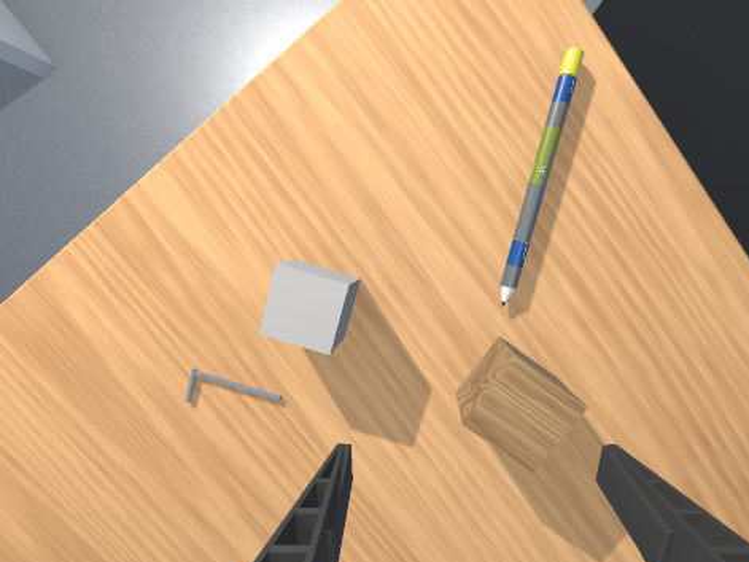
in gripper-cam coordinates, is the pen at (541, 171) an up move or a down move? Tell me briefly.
Needs to go up.
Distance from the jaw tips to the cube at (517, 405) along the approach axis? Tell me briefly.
Approximately 5.9 cm.
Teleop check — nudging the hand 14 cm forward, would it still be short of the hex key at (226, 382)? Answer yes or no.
no
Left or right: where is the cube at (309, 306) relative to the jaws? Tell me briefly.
That's left.
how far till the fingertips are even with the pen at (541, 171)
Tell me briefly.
Close to 11.4 cm.
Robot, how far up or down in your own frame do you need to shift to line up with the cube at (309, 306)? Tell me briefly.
I'd say 3.2 cm up.
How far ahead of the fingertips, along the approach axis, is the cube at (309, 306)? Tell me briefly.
About 7.8 cm, forward only.
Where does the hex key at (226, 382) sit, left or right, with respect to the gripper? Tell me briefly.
Confirmed: left.
